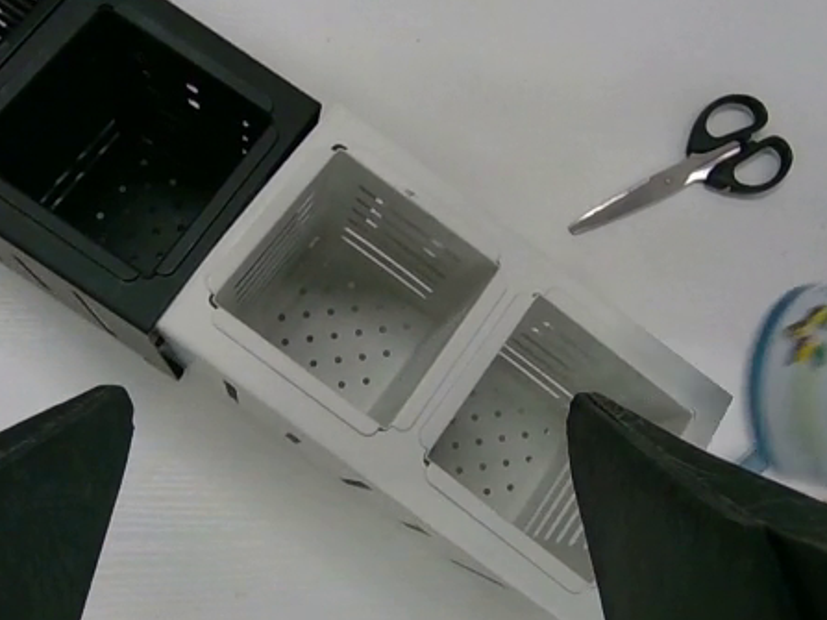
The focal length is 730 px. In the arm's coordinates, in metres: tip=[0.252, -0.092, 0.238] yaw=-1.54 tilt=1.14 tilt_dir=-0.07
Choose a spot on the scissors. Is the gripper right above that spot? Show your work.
Scissors: at (715, 160)
Spot straight below the gripper: (293, 445)
Gap right in the image ≈ 0.262 m
Gap up in the image ≈ 0.184 m
Image right, in the arm's axes = (cos(yaw), sin(yaw)) = (cos(-1.54), sin(-1.54)) = (0.031, -1.000)
Image up, in the arm's axes = (-sin(yaw), cos(yaw)) = (1.000, 0.031)
Move = gap right × image right + gap up × image up = 0.262 × (0.031, -1.000) + 0.184 × (1.000, 0.031) = (0.192, -0.256) m
Goal = tip + move = (0.252, -0.092) + (0.192, -0.256) = (0.444, -0.348) m
Length of the move = √(0.192² + (-0.256)²) = 0.320 m
Lined up (within 0.02 m)? 0.320 ≥ 0.02, so no
